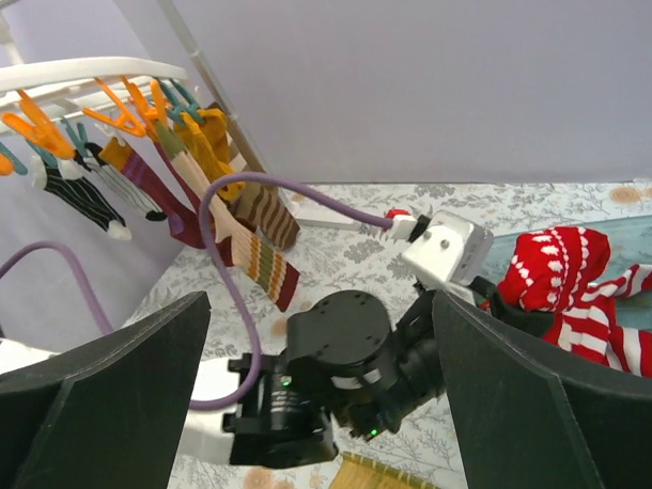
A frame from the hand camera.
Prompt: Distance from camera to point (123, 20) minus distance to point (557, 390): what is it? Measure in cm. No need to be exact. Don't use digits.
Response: Seventy-nine centimetres.

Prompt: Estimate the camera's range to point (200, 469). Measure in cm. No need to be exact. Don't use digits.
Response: Fifty-seven centimetres.

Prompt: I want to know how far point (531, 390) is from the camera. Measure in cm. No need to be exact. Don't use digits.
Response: Eight centimetres.

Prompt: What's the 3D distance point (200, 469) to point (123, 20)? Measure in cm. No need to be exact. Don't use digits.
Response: Eighty-six centimetres.

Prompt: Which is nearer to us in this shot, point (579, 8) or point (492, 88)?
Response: Point (579, 8).

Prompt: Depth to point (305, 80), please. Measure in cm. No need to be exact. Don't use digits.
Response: Eighty centimetres.

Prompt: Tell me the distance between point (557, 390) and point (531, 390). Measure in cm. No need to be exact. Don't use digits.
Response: One centimetre.

